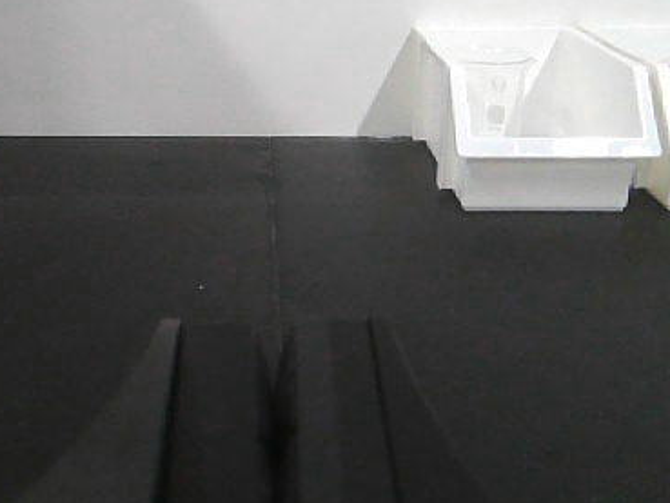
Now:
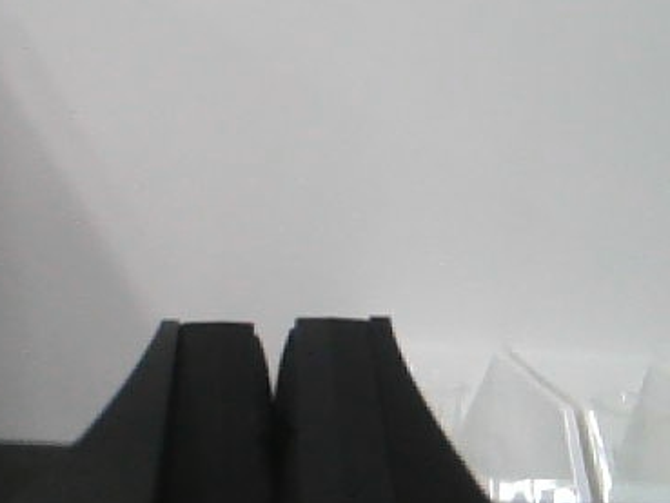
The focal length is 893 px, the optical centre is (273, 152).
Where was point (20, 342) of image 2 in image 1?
[73, 42]
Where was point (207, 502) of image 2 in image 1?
on the gripper
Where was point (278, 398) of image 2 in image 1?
on the gripper
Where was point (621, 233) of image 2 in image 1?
out of view
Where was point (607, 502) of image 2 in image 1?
out of view
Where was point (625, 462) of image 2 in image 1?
out of view
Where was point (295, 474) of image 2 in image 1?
on the gripper
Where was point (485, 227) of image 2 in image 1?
out of view
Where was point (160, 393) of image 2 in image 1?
on the gripper
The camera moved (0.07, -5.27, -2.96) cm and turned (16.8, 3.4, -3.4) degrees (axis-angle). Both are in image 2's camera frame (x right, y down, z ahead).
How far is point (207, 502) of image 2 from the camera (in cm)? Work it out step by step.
Match in image 1: it moves with the camera, so can't triangulate
Estimated depth ≈ 8.4 cm
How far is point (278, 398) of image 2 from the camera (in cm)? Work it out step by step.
Match in image 1: it moves with the camera, so can't triangulate
Estimated depth ≈ 9.8 cm
